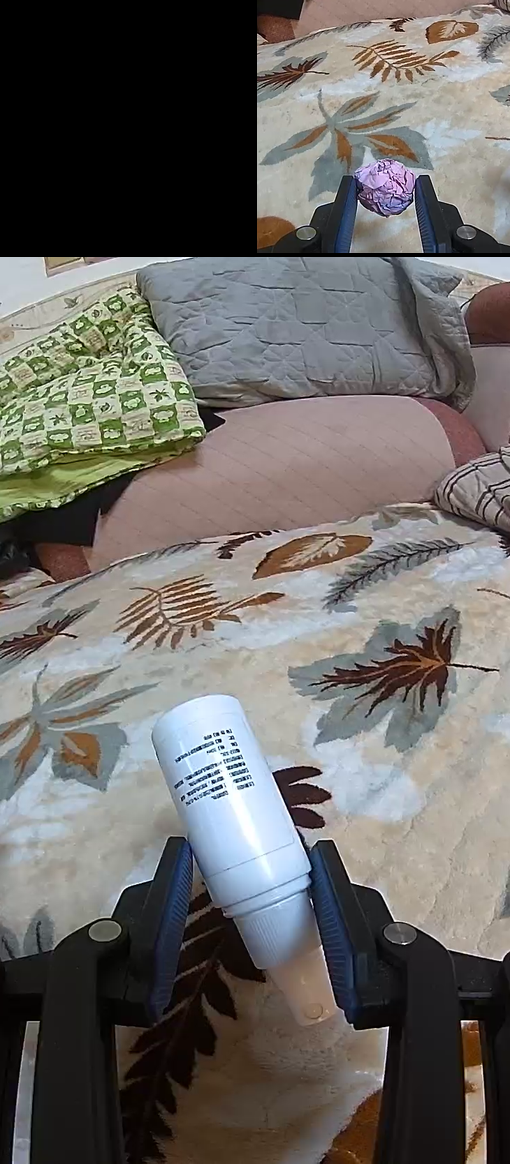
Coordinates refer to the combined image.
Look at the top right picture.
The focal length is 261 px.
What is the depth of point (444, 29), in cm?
50.5
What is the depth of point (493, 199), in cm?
18.1
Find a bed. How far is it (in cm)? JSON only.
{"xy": [303, 105], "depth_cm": 29.5}
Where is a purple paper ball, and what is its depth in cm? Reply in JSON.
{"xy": [386, 187], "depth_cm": 10.9}
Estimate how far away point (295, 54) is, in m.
0.44
